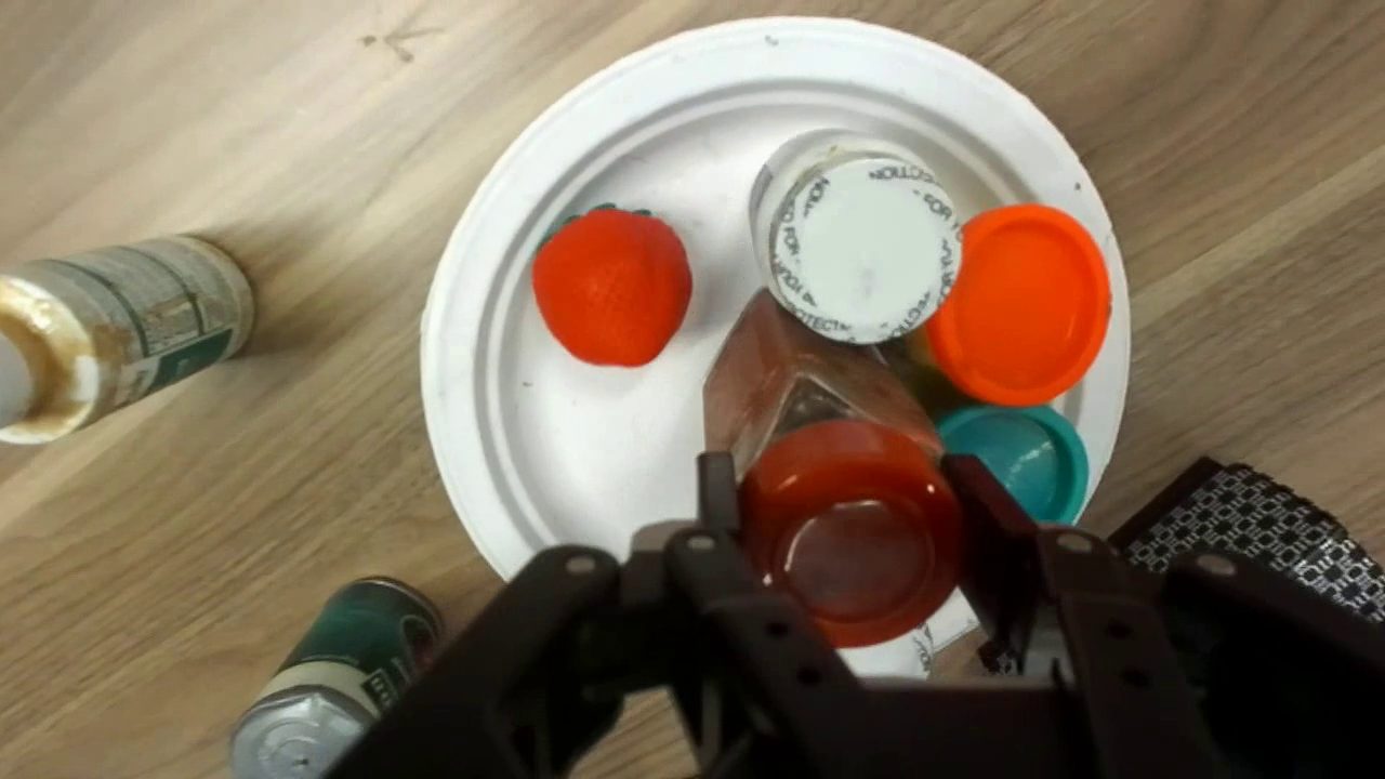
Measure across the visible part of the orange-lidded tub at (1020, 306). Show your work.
Actual size ≈ 5.0 cm
Edges: (989, 401), (1061, 210)
Size in the image = √((1061 − 989)² + (401 − 210)²) = 204 px
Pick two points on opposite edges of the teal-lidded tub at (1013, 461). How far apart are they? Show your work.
Actual size ≈ 4.2 cm
Edges: (971, 407), (1085, 496)
Size in the image = √((1085 − 971)² + (496 − 407)²) = 145 px
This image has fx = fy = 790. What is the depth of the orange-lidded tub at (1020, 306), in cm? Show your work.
Distance = focal length × actual size / size in the image = 790 × 5.0 / 204 = 19.4 cm
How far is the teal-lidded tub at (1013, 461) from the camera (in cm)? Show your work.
Distance = focal length × actual size / size in the image = 790 × 4.2 / 145 = 22.9 cm
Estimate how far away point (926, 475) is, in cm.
14.3
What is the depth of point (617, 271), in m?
0.21
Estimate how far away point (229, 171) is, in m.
0.24
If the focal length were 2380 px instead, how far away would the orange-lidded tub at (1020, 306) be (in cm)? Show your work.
Distance = focal length × actual size / size in the image = 2380 × 5.0 / 204 = 58.3 cm
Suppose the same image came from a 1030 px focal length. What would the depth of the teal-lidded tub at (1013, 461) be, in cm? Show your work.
Distance = focal length × actual size / size in the image = 1030 × 4.2 / 145 = 29.8 cm
